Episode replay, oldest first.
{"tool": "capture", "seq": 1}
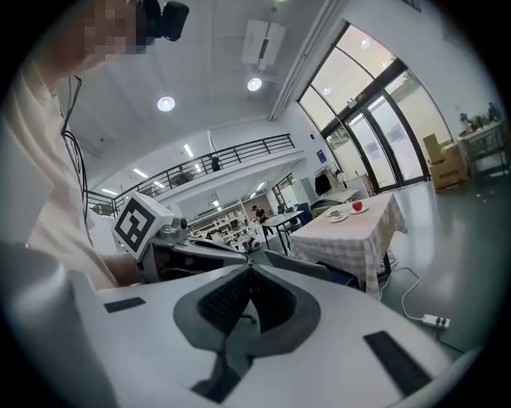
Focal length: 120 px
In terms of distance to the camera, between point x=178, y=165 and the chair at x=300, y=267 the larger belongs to point x=178, y=165.
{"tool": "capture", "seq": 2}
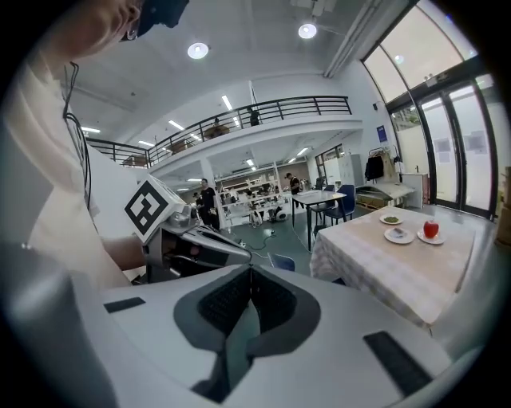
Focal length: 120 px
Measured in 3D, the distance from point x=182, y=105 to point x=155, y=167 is 2.62 metres.
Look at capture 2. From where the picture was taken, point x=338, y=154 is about 4.55 metres away.
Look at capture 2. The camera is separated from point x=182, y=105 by 3.46 metres.
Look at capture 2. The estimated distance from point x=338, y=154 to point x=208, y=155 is 5.48 metres.
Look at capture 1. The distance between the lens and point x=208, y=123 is 4.12 metres.
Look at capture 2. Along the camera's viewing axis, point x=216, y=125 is 3.65 metres out.
